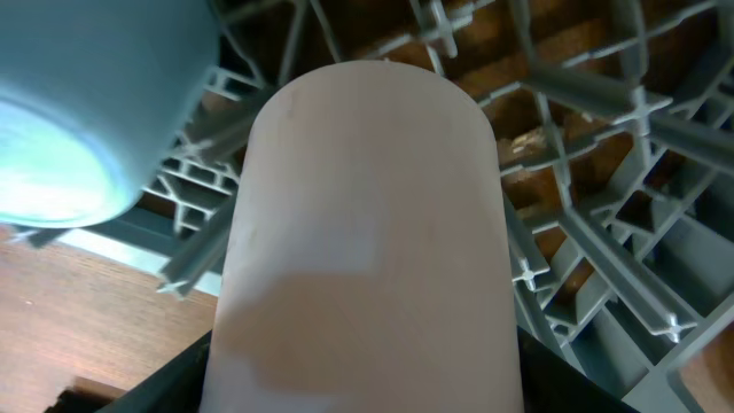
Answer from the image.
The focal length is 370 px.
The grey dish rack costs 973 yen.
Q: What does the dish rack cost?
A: The dish rack costs 973 yen.
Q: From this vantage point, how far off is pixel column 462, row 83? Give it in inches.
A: 7.0
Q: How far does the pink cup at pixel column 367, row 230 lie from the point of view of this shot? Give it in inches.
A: 2.7
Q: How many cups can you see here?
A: Two cups
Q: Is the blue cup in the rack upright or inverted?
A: Inverted
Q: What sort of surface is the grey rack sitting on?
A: A brown wooden surface
